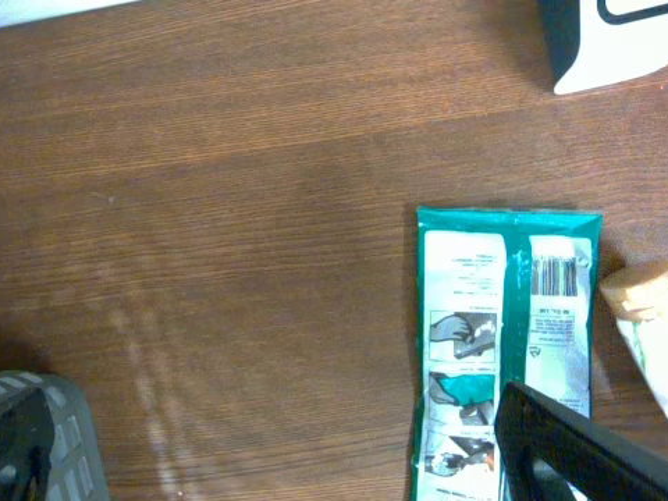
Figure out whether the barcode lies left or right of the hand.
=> right
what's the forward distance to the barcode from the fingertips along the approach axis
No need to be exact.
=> 23 cm
